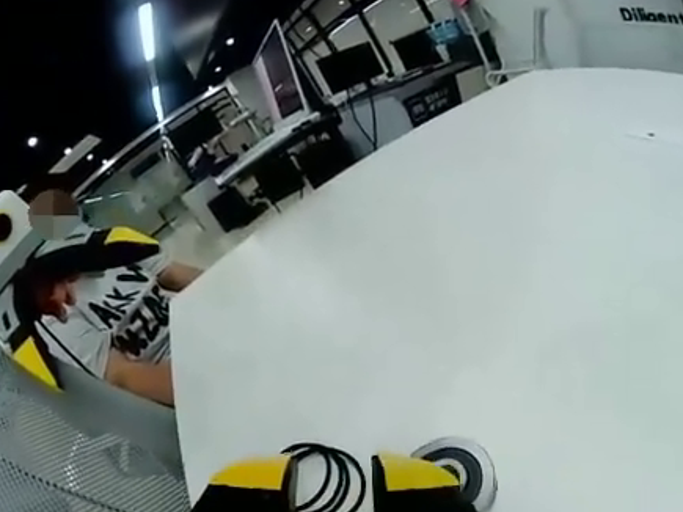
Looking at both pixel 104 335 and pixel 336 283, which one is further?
pixel 104 335

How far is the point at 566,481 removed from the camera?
0.09 meters

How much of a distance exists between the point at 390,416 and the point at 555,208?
21.7cm

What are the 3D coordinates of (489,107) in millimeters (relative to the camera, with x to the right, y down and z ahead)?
(306, -317, 598)

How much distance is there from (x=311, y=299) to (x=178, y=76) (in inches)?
198.72

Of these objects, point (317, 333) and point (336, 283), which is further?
point (336, 283)

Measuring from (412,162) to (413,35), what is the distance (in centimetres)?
307.0

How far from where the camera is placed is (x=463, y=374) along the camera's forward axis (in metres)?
0.16

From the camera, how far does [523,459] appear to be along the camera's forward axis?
0.11 meters

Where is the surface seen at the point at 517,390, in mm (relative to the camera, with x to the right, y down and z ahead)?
(88, 63, 138)

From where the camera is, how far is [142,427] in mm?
225

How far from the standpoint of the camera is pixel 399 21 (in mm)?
3221

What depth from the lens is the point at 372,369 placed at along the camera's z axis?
195 mm

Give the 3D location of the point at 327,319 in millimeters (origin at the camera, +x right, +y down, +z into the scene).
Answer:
(-11, 50, 260)

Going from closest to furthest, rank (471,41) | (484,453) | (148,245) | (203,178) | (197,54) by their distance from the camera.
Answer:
(484,453) → (148,245) → (197,54) → (471,41) → (203,178)

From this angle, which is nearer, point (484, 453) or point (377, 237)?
point (484, 453)

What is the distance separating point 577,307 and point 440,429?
0.350 ft

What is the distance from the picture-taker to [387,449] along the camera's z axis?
145 millimetres

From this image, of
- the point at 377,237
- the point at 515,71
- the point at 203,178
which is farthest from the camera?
the point at 203,178

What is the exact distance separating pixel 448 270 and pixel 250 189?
386.8 centimetres

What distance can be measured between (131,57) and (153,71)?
371 mm

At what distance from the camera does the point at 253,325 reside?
305mm

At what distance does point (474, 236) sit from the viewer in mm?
262
